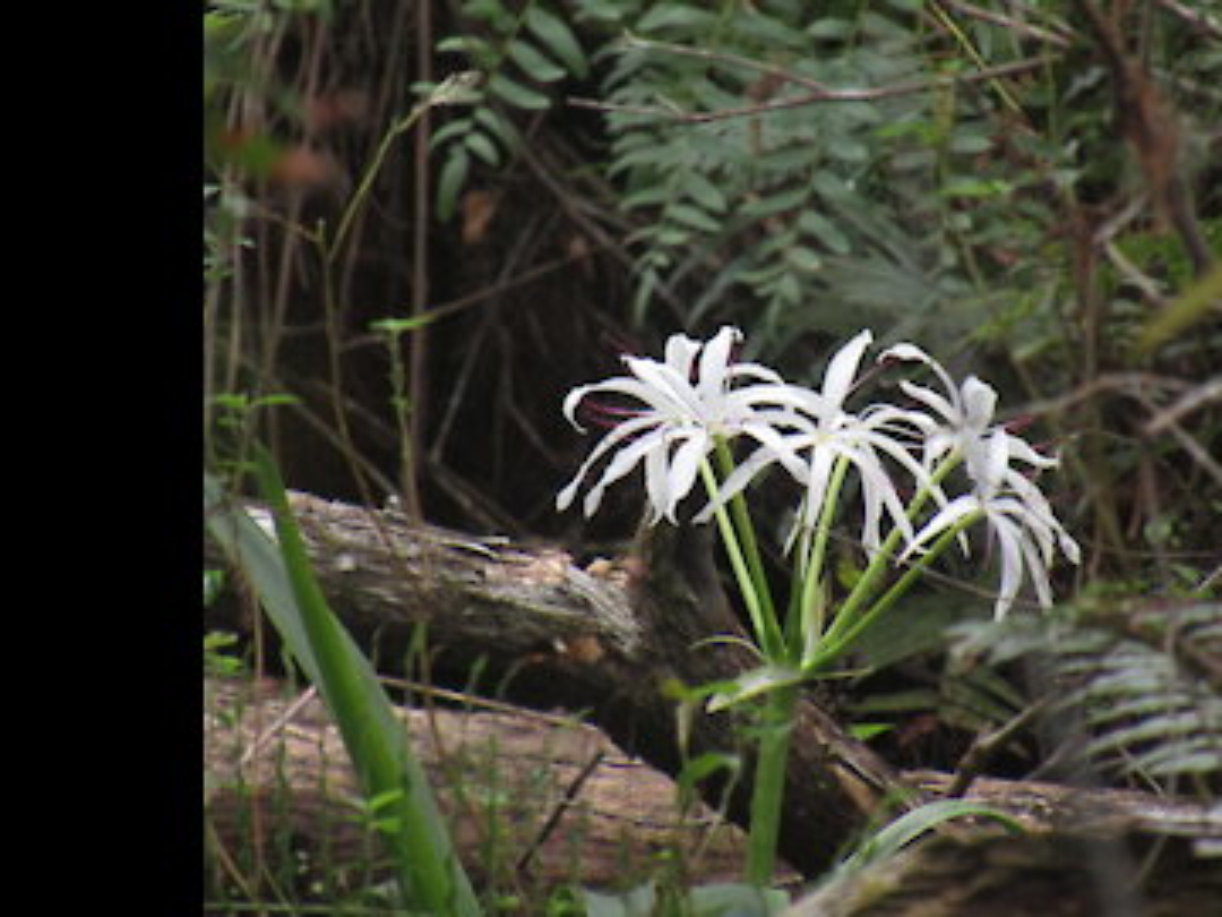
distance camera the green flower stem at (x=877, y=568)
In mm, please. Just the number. 1778
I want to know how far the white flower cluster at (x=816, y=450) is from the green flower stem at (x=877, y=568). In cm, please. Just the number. 7.9
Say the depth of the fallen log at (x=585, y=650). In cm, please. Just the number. 204.6
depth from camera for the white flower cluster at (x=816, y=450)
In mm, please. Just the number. 1797
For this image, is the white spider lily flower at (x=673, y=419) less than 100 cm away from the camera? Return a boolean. false
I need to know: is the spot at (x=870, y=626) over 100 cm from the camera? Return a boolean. true
